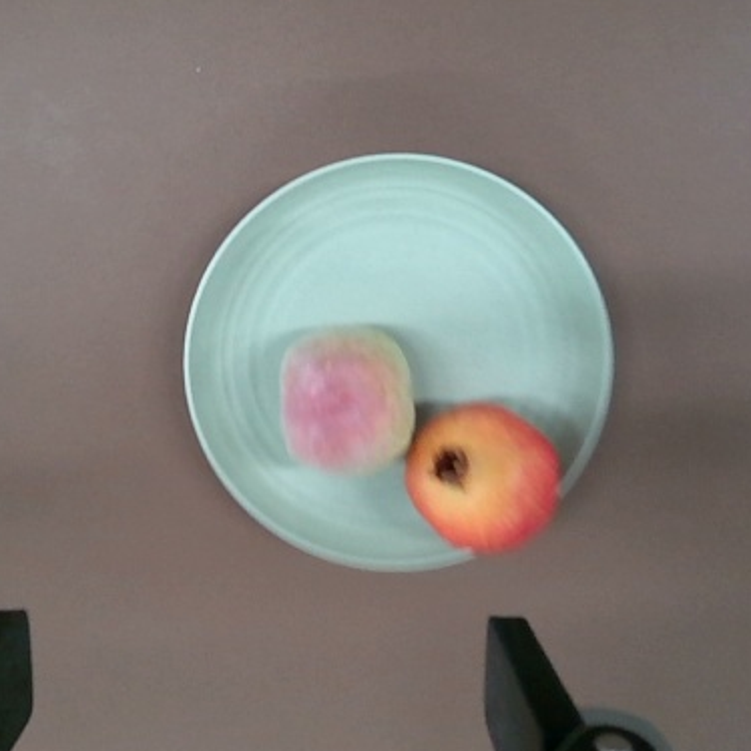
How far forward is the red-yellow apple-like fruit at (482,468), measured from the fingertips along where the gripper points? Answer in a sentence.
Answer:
Depth-wise, along the approach, the red-yellow apple-like fruit at (482,468) lies in front of the fingers by 22.3 cm.
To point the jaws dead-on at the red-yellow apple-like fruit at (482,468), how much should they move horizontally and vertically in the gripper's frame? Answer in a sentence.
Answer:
The sideways and vertical offset from the gripper's axis to the red-yellow apple-like fruit at (482,468) is 9.6 cm to the right and 2.5 cm down.
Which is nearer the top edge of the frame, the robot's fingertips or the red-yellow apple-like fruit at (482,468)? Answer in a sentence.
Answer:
The red-yellow apple-like fruit at (482,468) is nearer the top of the frame than the robot's fingertips.
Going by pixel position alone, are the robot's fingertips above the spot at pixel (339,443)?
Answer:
No.
